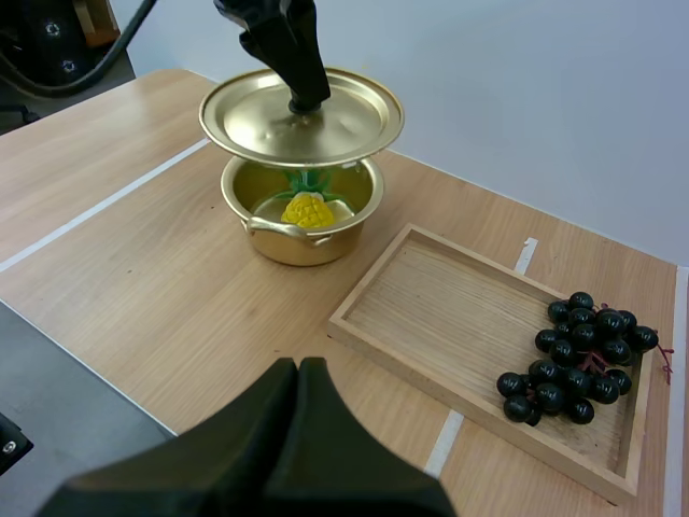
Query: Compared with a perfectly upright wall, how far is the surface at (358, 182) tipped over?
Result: 14°
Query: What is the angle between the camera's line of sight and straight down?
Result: 42°
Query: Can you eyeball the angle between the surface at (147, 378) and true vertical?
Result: 90°
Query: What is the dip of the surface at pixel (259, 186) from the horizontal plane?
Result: 74°
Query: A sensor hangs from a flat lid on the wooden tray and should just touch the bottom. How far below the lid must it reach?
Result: 1.7 cm
